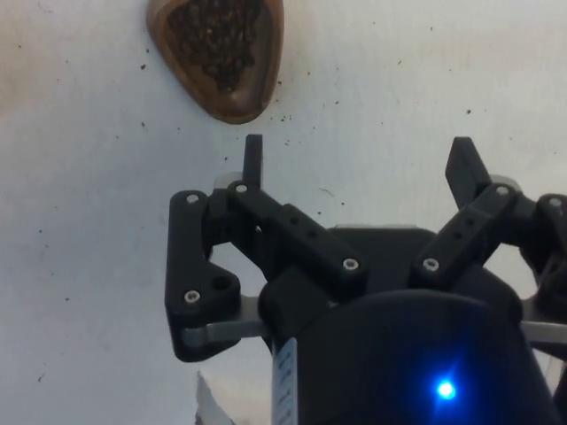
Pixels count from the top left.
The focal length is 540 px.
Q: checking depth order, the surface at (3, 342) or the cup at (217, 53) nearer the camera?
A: The cup at (217, 53).
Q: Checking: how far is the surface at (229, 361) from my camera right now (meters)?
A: About 0.566 m.
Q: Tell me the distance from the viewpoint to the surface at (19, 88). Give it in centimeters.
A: About 33.2 cm.
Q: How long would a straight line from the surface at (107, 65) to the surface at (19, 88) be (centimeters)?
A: About 5.6 cm.
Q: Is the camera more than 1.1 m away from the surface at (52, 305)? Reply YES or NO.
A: NO.
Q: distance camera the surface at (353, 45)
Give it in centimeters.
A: About 34.5 cm.
